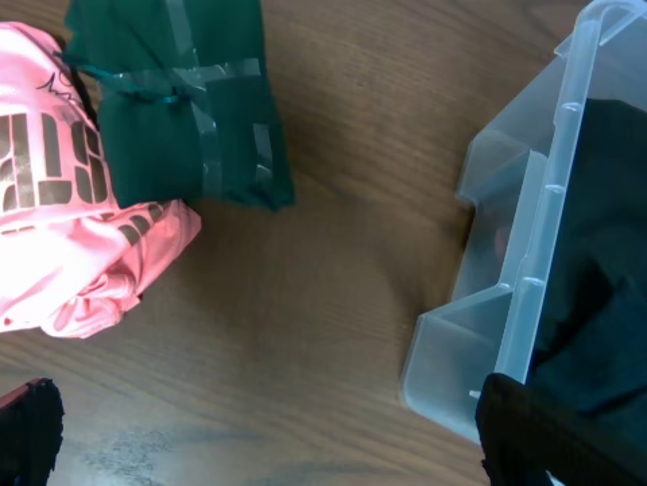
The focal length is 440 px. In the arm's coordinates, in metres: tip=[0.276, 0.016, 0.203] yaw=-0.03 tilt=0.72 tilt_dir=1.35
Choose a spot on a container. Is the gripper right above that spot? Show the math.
Container: pixel (622, 60)
Going straight down, the gripper lands at: (207, 368)
Gap right in the picture ≈ 0.246 m
Gap up in the picture ≈ 0.191 m
Picture right, in the arm's axes = (cos(yaw), sin(yaw)) = (cos(-0.03), sin(-0.03)) = (1.000, -0.030)
Picture up, in the arm's axes = (-sin(yaw), cos(yaw)) = (0.030, 1.000)
Move = gap right × picture right + gap up × picture up = 0.246 × (1.000, -0.030) + 0.191 × (0.030, 1.000) = (0.252, 0.184) m
Goal = tip + move = (0.276, 0.016) + (0.252, 0.184) = (0.528, 0.200) m
Length of the move = √(0.252² + 0.184²) = 0.312 m
Lined up (within 0.02 m)? 0.312 ≥ 0.02, so no
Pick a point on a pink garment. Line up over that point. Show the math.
Pink garment: pixel (43, 258)
Going straight down, the gripper lands at: (207, 368)
Gap right in the picture ≈ -0.103 m
Gap up in the picture ≈ 0.064 m
Picture right, in the arm's axes = (cos(yaw), sin(yaw)) = (cos(-0.03), sin(-0.03)) = (1.000, -0.030)
Picture up, in the arm's axes = (-sin(yaw), cos(yaw)) = (0.030, 1.000)
Move = gap right × picture right + gap up × picture up = -0.103 × (1.000, -0.030) + 0.064 × (0.030, 1.000) = (-0.101, 0.067) m
Goal = tip + move = (0.276, 0.016) + (-0.101, 0.067) = (0.175, 0.083) m
Length of the move = √((-0.101)² + 0.067²) = 0.121 m
Lined up to begin with (within 0.02 m)? 0.121 ≥ 0.02, so no
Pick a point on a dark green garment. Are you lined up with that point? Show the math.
Dark green garment: pixel (178, 157)
Going straight down, the gripper lands at: (207, 368)
Gap right in the picture ≈ -0.027 m
Gap up in the picture ≈ 0.130 m
Picture right, in the arm's axes = (cos(yaw), sin(yaw)) = (cos(-0.03), sin(-0.03)) = (1.000, -0.030)
Picture up, in the arm's axes = (-sin(yaw), cos(yaw)) = (0.030, 1.000)
Move = gap right × picture right + gap up × picture up = -0.027 × (1.000, -0.030) + 0.130 × (0.030, 1.000) = (-0.023, 0.131) m
Goal = tip + move = (0.276, 0.016) + (-0.023, 0.131) = (0.253, 0.147) m
Length of the move = √((-0.023)² + 0.131²) = 0.133 m
Lined up (within 0.02 m)? 0.133 ≥ 0.02, so no
